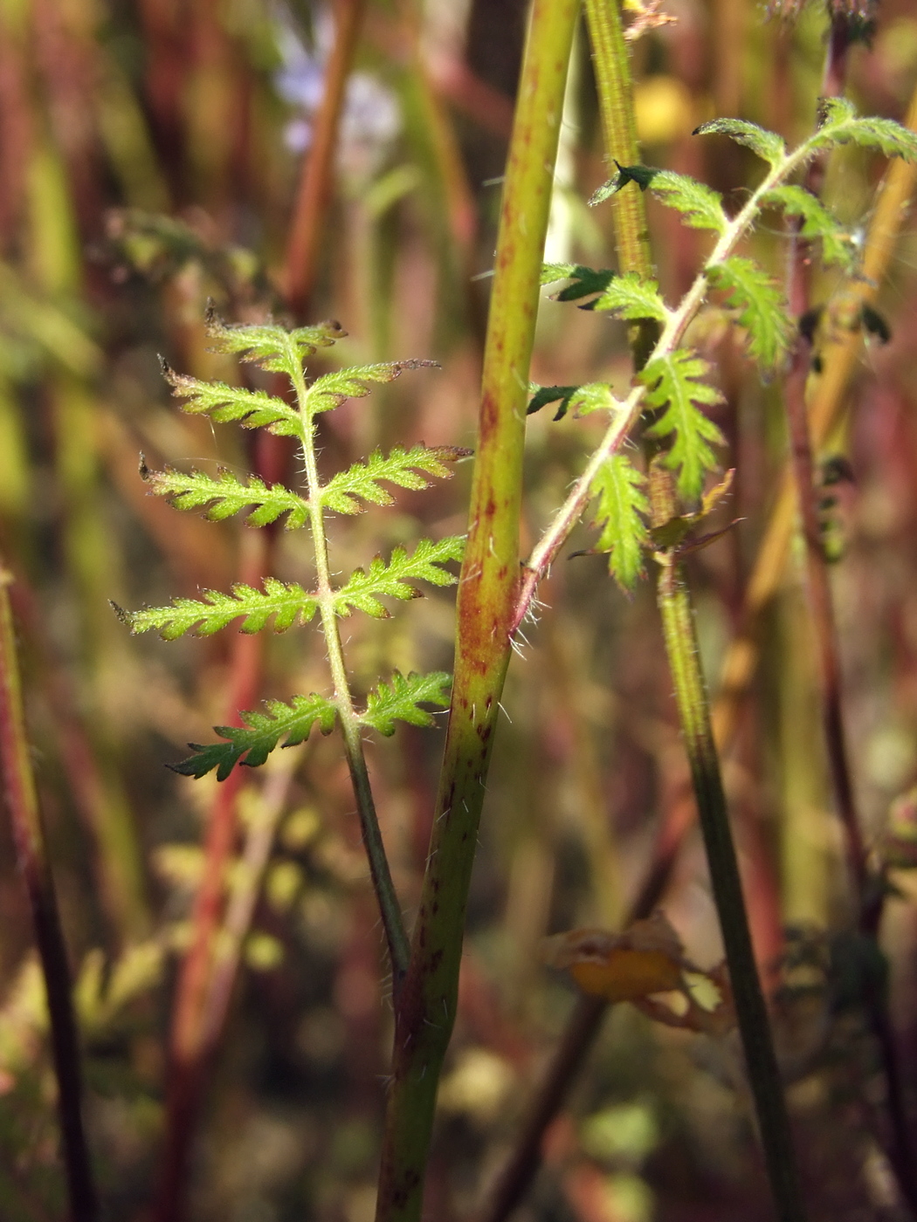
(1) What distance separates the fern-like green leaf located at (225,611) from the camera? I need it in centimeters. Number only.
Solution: 16.3
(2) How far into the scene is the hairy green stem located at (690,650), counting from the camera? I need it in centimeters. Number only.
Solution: 16.5
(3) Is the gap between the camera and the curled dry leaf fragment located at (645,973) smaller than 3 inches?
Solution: no
